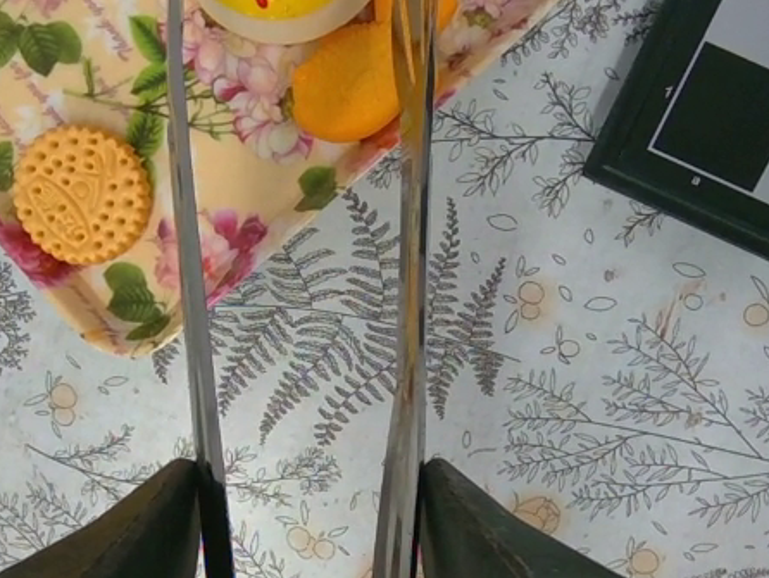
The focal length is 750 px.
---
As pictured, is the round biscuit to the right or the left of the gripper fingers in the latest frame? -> left
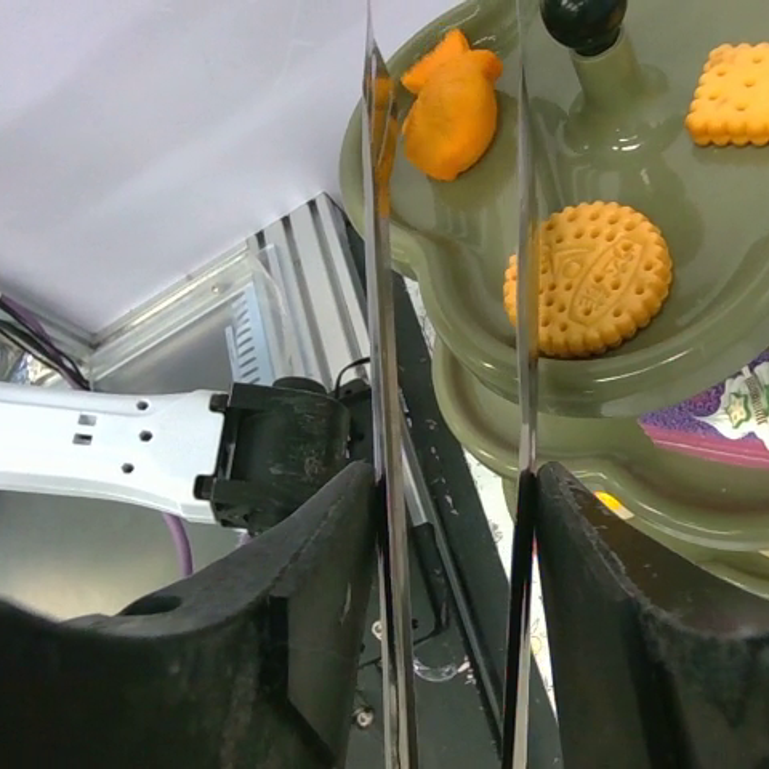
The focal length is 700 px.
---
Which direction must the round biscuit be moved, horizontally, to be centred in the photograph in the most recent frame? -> left
